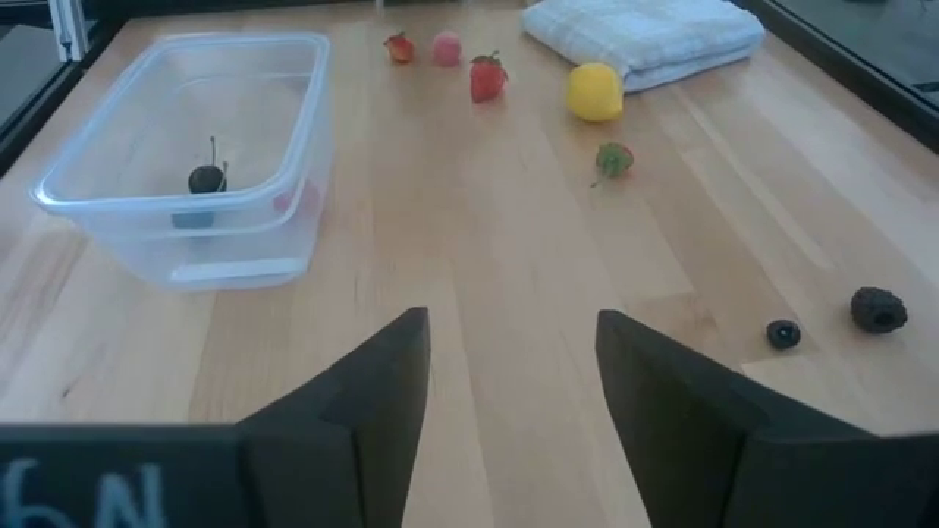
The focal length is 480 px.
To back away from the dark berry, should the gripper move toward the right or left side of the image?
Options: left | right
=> left
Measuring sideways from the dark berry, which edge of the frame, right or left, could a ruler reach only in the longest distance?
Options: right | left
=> left
